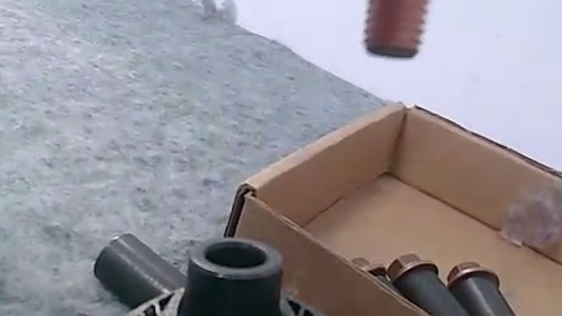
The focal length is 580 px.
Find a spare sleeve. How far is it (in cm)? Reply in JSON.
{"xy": [131, 264], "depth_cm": 18.6}
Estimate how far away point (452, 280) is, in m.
0.229
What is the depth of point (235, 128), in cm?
32.0
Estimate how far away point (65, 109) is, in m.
0.283
